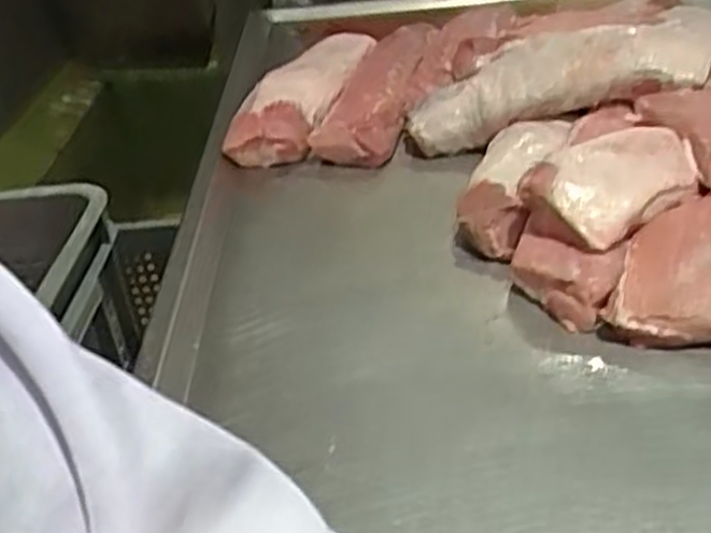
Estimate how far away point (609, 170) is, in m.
0.933
